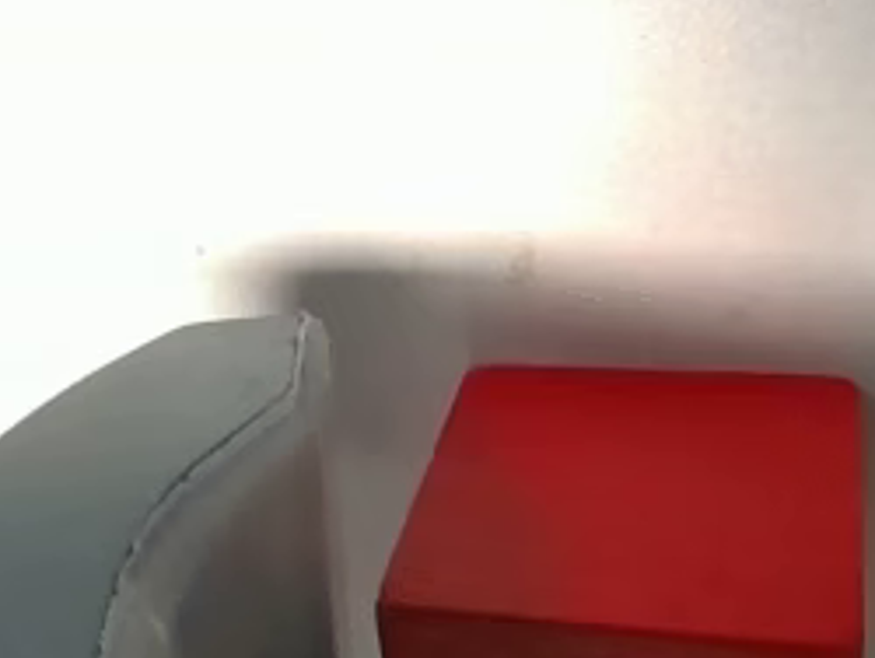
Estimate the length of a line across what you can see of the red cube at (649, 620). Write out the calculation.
Physical size ≈ 4.0 cm
Edges: (379, 613), (862, 627)
Size in pixels = √((862 − 379)² + (627 − 613)²) = 483 px
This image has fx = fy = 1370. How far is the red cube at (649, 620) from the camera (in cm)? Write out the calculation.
Depth = focal length × physical size ÷ size in pixels = 1370 × 4.0 ÷ 483 = 11.3 cm
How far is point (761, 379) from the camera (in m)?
0.138
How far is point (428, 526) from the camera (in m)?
0.127
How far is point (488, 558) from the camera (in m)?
0.122
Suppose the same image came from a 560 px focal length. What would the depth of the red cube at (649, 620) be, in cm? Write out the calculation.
Depth = focal length × physical size ÷ size in pixels = 560 × 4.0 ÷ 483 = 4.6 cm
